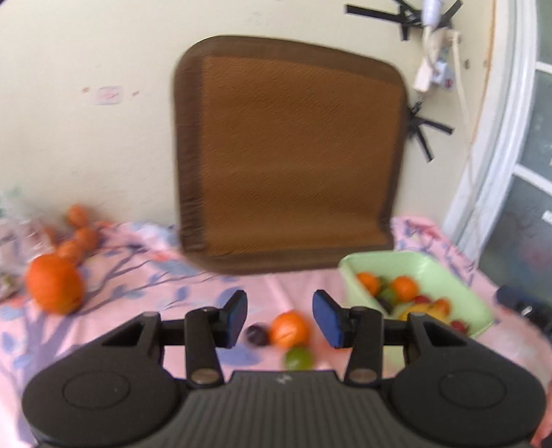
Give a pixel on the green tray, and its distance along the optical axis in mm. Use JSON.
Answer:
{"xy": [470, 292], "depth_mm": 283}

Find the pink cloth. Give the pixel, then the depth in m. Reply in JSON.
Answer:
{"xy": [141, 271], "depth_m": 0.313}

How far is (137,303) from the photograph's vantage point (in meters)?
0.26

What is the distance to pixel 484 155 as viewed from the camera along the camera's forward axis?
0.49 m

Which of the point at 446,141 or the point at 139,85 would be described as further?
the point at 446,141

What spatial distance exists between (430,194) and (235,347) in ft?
1.79

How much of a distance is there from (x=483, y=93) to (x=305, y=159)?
0.54 m

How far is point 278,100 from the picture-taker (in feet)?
1.13

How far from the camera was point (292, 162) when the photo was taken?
1.294ft

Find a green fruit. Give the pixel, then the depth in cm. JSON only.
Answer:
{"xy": [298, 359], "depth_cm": 20.7}

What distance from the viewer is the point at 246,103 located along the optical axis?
33.6 centimetres

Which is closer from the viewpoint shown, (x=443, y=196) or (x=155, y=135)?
(x=155, y=135)

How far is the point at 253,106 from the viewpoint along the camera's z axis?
0.34 m

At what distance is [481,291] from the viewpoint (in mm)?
379

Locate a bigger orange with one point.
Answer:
[54,284]

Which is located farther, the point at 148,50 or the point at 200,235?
the point at 200,235

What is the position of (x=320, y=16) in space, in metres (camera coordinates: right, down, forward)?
(0.064, -0.314, 0.308)

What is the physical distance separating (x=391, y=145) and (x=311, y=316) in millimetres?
325

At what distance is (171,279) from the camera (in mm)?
312

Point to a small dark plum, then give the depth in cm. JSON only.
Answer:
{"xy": [257, 334], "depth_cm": 23.4}

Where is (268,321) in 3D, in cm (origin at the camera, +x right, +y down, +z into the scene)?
(-0.9, 10.5, 27.5)

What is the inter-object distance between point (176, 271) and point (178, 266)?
0.01 m
